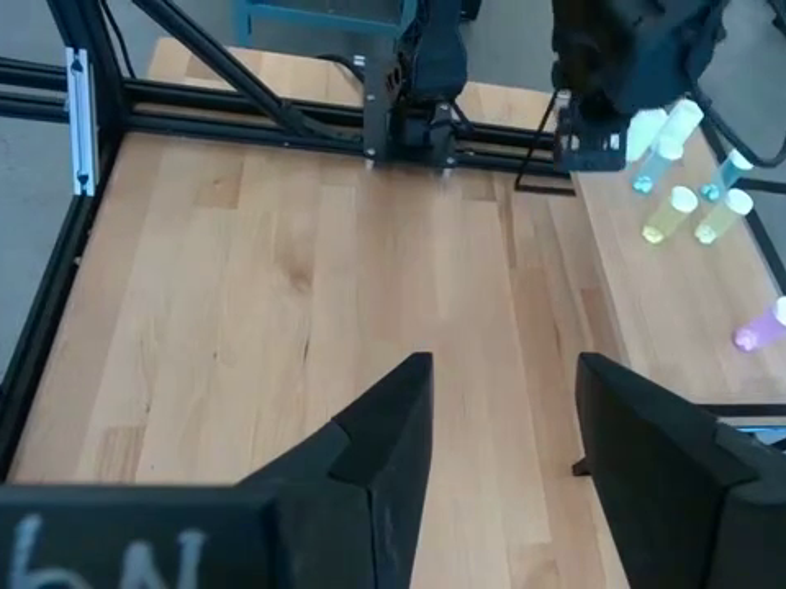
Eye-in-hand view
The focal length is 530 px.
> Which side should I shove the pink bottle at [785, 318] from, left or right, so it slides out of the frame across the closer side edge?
left
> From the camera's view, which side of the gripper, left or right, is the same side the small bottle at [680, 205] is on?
right
